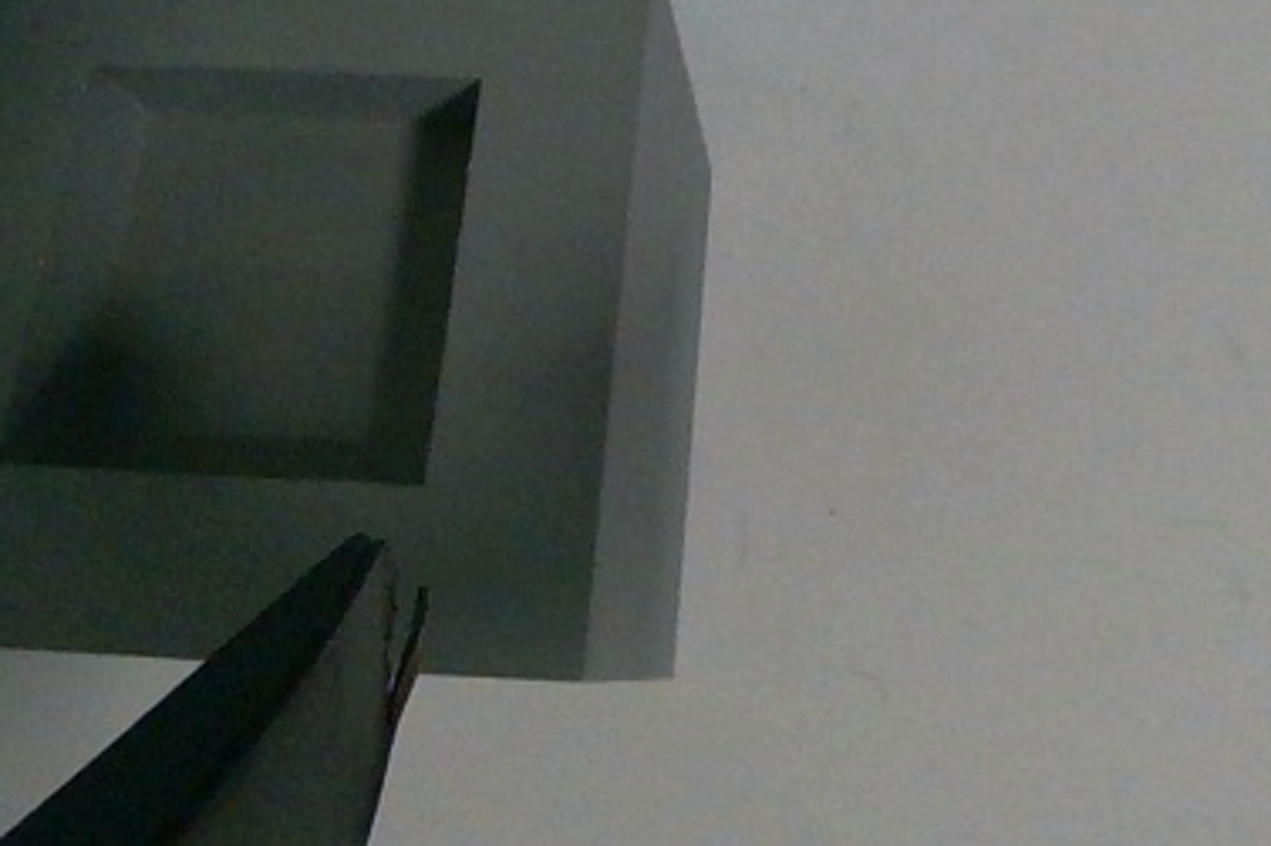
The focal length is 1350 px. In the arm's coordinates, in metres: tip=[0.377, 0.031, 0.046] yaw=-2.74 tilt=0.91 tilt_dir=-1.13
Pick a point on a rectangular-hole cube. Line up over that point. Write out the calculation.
Rectangular-hole cube: at (268, 305)
Spot straight below the gripper: (850, 683)
Error right in the picture ≈ -0.075 m
Error up in the picture ≈ 0.039 m
Picture right, in the arm's axes = (cos(yaw), sin(yaw)) = (cos(-2.74), sin(-2.74)) = (-0.920, -0.391)
Picture up, in the arm's axes = (-sin(yaw), cos(yaw)) = (0.391, -0.920)
Move = error right × picture right + error up × picture up = -0.075 × (-0.920, -0.391) + 0.039 × (0.391, -0.920) = (0.084, -0.007) m
Target = tip + move = (0.377, 0.031) + (0.084, -0.007) = (0.461, 0.024) m
Distance to move = √(0.084² + (-0.007)²) = 0.084 m
Lined up already (within 0.02 m)? 0.084 ≥ 0.02, so no
